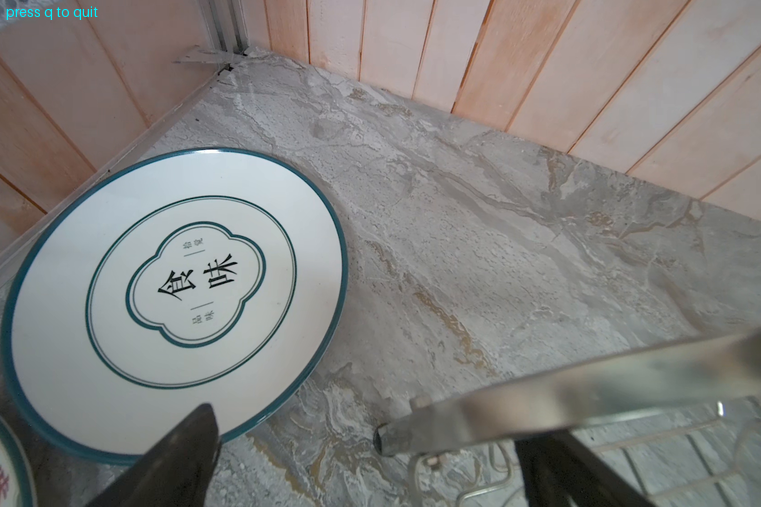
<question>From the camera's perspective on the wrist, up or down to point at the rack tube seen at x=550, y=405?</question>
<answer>Up.</answer>
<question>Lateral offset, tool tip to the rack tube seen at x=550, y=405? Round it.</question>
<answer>3 cm right.</answer>
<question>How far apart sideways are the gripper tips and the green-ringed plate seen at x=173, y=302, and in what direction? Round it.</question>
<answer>12 cm left.</answer>
